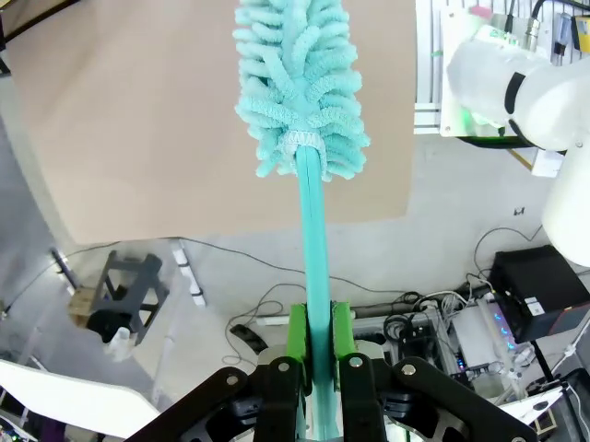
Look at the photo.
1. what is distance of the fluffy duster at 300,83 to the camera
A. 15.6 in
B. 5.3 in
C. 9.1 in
B
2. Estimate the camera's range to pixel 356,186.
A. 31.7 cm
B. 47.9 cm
B
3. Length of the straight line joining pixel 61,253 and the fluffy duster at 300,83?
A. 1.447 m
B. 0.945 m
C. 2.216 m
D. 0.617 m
C
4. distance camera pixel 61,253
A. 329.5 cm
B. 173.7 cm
B
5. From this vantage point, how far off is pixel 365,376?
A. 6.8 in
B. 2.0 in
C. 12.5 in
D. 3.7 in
D
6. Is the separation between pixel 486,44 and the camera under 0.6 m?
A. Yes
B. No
A
